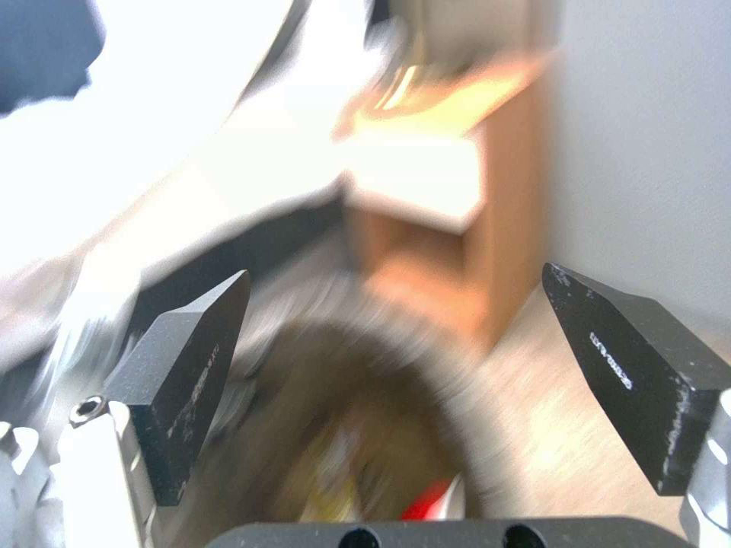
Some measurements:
Input: Can you measure point x=466, y=110 to point x=465, y=177 (centimetres)?
Output: roughly 9.4 centimeters
Input: Can you tell how far point x=677, y=171 is from the camera (centimetres)?
Output: roughly 64.7 centimeters
Input: From point x=497, y=104, how far is point x=470, y=164 (centimetres)?
Output: roughly 9.4 centimeters
